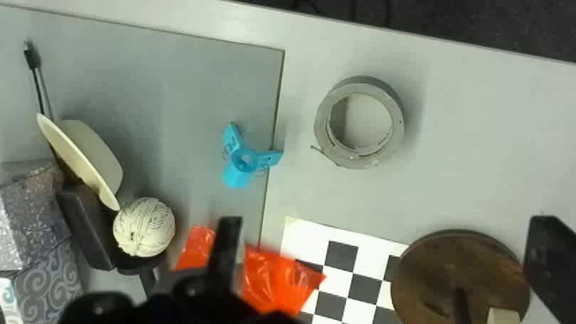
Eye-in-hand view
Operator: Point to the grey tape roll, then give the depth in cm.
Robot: column 360, row 124, 65.4 centimeters
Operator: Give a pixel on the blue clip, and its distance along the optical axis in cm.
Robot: column 243, row 160, 63.8 centimeters
